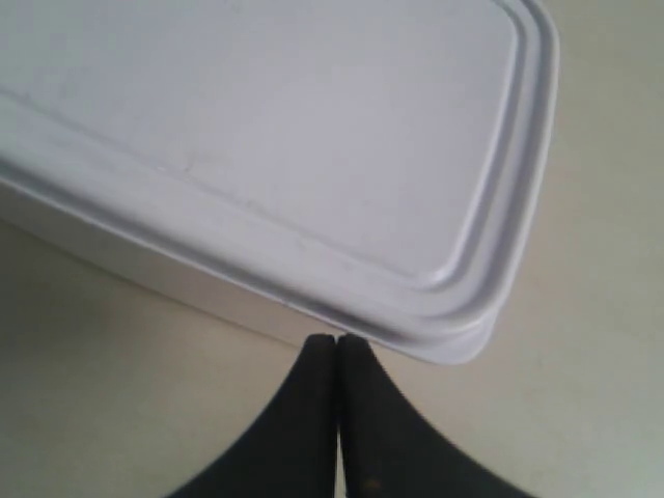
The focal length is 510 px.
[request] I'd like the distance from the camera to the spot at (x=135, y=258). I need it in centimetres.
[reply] 16.8 cm
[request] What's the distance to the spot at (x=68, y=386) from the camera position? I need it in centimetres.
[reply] 15.5 cm
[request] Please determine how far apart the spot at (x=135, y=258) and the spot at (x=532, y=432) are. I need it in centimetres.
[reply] 15.3 cm
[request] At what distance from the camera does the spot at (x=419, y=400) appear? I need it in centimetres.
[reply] 18.2 cm
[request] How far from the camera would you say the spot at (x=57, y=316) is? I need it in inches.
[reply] 6.4 in
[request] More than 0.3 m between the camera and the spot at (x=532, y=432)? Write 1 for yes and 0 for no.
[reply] 0
